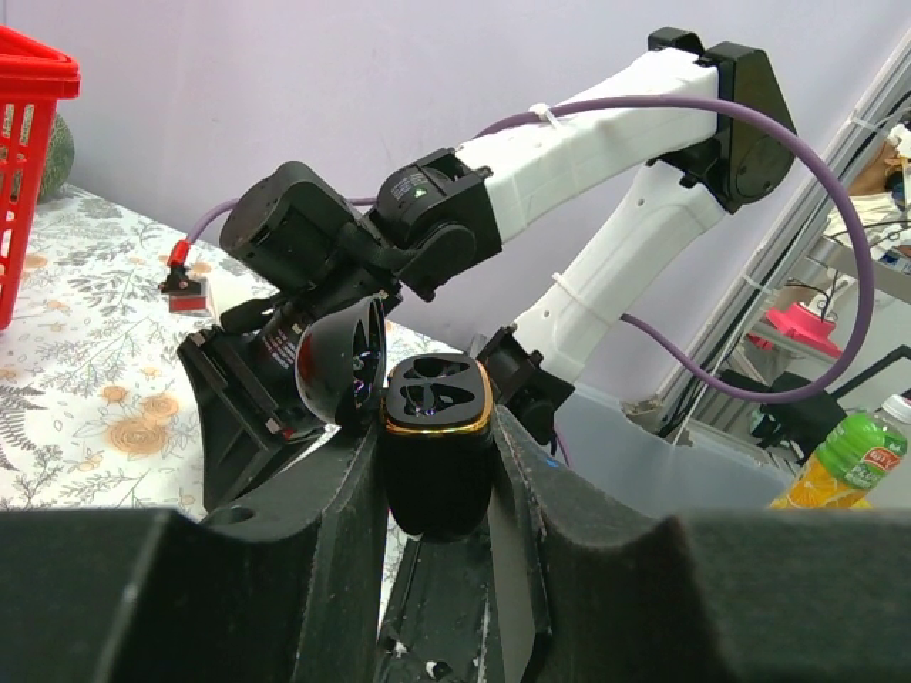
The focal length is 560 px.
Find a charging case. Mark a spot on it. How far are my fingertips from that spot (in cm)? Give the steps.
Where the fingertips would meet: at (439, 414), depth ≈ 14.9 cm
Charging case: at (439, 441), depth ≈ 11.1 cm
Ahead = object depth - fingertip depth = 11.1 - 14.9 = -3.8 cm
Right of the fingertips ≈ 0.0 cm
Down from the fingertips ≈ 0.1 cm
Total distance = √(ahead² + right² + down²) = √((-3.8)² + 0.0² + 0.1²) = 3.8 cm
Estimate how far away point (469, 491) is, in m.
0.118
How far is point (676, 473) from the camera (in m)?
0.738
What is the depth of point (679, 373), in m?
0.786
